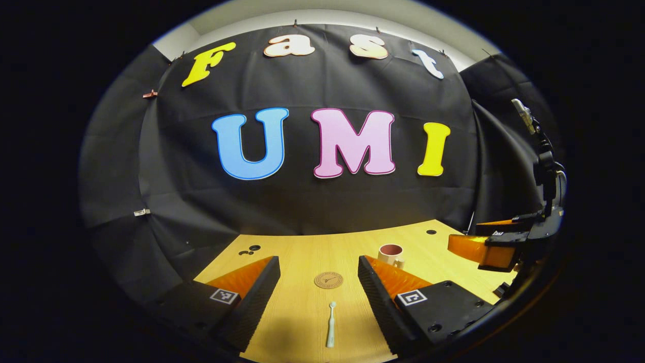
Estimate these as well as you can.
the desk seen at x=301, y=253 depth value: 57.9 centimeters
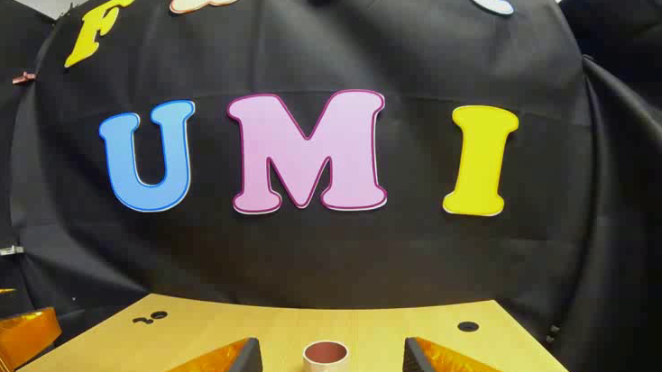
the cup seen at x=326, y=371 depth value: 34.5 centimeters
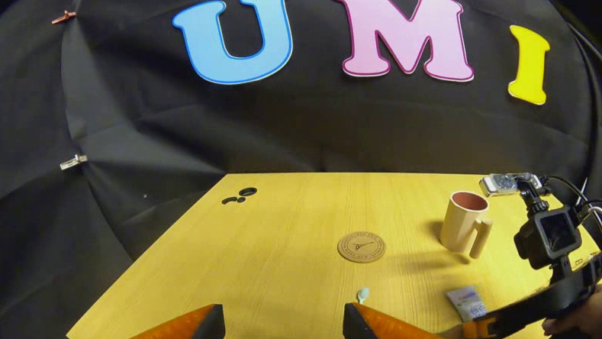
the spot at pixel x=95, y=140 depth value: 57.7 centimeters
